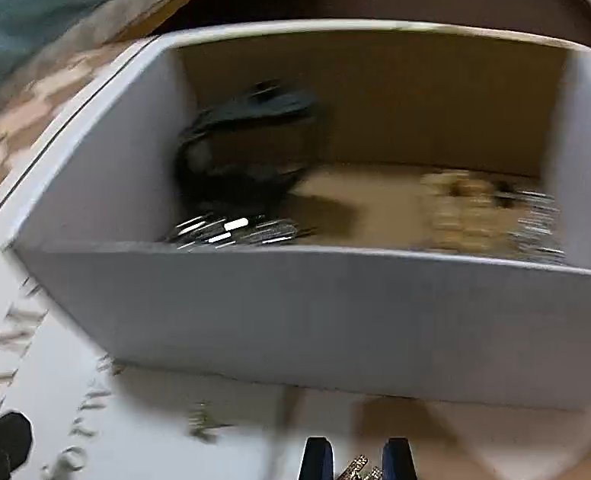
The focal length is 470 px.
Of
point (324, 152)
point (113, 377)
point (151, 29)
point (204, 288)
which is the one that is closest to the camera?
point (204, 288)

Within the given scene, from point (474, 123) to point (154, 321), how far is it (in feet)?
0.49

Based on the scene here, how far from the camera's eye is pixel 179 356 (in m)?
0.15

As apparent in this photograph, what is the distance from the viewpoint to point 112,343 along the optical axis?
154 millimetres

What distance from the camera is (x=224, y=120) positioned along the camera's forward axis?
0.17 meters

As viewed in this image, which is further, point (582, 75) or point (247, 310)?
point (582, 75)

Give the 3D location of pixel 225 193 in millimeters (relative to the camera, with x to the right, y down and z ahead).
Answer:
(-30, -20, 198)

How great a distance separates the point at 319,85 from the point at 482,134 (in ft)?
0.24

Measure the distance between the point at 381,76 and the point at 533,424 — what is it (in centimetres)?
14.5

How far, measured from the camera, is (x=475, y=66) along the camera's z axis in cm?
17.1

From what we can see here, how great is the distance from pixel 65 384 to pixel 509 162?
0.21m

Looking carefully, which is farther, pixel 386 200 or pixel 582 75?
pixel 386 200

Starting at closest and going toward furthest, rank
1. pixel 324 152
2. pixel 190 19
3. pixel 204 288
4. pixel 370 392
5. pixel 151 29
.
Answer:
pixel 204 288 → pixel 370 392 → pixel 324 152 → pixel 151 29 → pixel 190 19

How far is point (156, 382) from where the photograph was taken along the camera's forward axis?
0.16 metres

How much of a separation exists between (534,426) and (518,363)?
3.4 centimetres

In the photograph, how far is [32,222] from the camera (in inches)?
5.02

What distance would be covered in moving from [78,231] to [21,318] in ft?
0.27

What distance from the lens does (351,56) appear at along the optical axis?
18.3 centimetres

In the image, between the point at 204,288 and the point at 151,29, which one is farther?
the point at 151,29

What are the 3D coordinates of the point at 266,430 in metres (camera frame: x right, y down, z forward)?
(-0.010, 0.061, 0.142)

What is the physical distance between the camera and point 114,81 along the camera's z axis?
35.4 centimetres

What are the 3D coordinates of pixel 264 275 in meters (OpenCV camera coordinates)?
(-0.007, 0.008, 0.104)

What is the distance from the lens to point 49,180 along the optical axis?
5.30 inches
